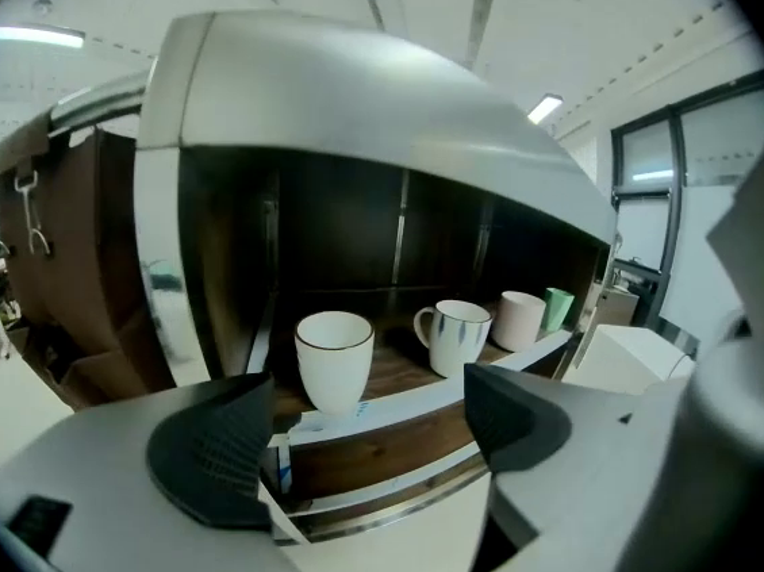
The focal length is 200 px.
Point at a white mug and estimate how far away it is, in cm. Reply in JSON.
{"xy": [336, 360], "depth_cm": 17.4}
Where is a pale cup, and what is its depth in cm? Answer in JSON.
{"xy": [519, 321], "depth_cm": 30.3}
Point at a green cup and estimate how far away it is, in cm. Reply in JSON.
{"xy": [557, 307], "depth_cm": 37.5}
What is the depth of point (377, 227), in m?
0.576
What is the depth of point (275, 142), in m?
0.079
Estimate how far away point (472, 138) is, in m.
0.107
